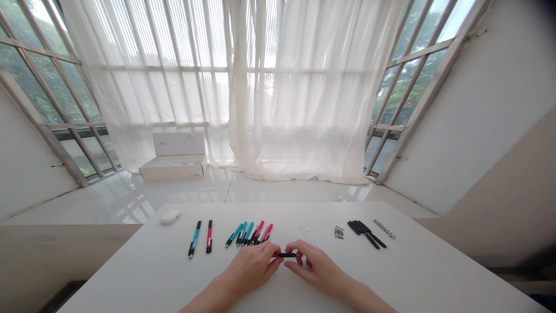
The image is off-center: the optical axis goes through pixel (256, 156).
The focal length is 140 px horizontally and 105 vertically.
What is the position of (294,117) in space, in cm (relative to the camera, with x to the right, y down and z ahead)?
(24.9, -33.6, 88.9)

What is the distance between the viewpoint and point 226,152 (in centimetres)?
106.7

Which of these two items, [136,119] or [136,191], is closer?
[136,119]

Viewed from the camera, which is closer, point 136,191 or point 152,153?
point 152,153

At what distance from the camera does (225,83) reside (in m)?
0.848

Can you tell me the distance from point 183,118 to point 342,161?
1184 millimetres

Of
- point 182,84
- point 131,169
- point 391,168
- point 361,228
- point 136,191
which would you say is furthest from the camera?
point 136,191

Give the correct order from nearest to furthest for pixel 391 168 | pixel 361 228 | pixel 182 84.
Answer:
1. pixel 361 228
2. pixel 391 168
3. pixel 182 84

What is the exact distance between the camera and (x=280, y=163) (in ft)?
3.257

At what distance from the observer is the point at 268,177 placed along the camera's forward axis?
880 mm

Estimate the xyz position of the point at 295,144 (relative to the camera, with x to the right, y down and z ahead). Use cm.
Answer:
(27.5, -11.1, 95.8)

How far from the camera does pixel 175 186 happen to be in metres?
1.303

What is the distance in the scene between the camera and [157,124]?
0.958 meters

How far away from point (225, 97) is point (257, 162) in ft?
2.020

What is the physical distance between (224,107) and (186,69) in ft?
1.093

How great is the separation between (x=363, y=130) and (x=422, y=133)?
0.268 meters

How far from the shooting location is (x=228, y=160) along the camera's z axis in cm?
110.0

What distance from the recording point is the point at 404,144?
68.3 cm

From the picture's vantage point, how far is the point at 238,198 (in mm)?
1217

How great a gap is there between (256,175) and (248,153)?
196mm

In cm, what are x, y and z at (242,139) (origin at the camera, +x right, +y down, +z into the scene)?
(-9.1, -14.3, 88.1)

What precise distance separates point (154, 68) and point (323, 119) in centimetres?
110.0
